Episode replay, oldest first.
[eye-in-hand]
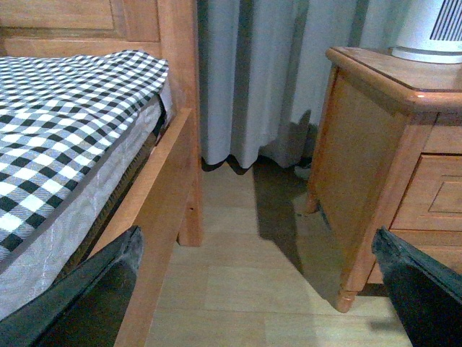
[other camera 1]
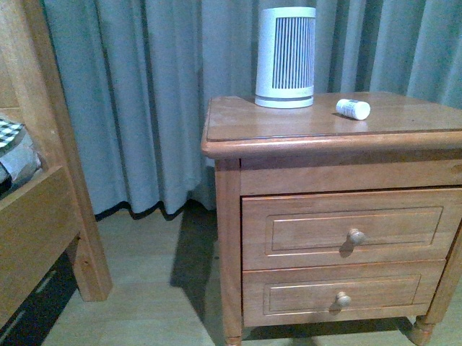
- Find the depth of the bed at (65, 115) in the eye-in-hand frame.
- 27.6 centimetres
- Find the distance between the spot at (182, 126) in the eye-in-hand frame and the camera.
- 47.2 centimetres
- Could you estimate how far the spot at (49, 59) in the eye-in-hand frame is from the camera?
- 48.0 centimetres
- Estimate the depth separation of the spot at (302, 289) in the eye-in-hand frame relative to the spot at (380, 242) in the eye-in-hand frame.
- 58.0 centimetres
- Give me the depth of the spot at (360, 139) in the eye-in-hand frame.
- 54.1 centimetres
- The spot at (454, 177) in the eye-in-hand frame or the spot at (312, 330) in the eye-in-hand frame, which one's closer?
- The spot at (454, 177) in the eye-in-hand frame
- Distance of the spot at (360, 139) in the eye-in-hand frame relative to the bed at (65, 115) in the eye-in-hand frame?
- 48.4 centimetres
